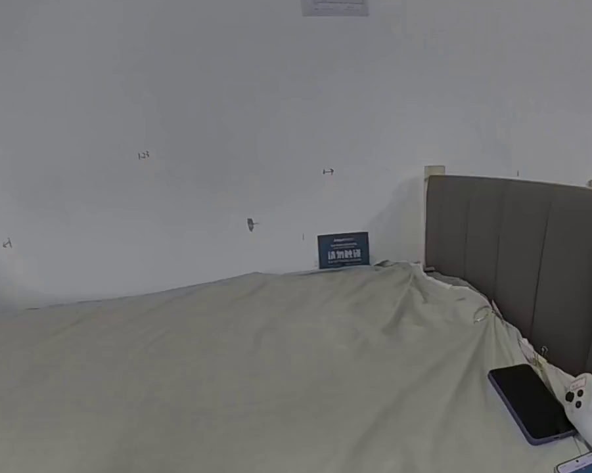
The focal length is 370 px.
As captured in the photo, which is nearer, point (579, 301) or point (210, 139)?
point (579, 301)

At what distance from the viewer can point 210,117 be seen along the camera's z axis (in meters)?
1.208

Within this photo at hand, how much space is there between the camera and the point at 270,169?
4.096ft

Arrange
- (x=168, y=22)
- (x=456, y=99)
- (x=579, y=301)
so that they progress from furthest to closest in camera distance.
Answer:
1. (x=456, y=99)
2. (x=168, y=22)
3. (x=579, y=301)

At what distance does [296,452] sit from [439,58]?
1.321 m

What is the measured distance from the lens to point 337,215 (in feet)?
4.211

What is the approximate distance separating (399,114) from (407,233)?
0.422 metres

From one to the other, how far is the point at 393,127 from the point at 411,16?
436 millimetres

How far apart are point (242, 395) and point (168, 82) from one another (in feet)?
3.489

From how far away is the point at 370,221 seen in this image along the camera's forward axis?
4.238 feet

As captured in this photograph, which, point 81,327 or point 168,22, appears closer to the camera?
point 81,327

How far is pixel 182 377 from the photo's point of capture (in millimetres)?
607

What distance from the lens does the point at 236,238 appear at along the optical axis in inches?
50.23

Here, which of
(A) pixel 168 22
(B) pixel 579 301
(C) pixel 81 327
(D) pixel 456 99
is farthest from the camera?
(D) pixel 456 99

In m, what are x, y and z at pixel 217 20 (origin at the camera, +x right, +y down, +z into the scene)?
(-0.270, -0.751, 1.154)

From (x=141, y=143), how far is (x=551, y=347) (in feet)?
4.210

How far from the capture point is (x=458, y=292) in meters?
0.788

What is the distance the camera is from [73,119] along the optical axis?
1.174 metres

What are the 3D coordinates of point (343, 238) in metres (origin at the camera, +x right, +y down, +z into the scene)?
(0.165, 0.004, 1.295)

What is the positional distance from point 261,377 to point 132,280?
87.2 cm

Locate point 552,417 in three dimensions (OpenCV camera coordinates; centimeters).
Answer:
(34.9, 22.6, 38.1)

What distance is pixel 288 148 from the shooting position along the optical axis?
123.9 centimetres
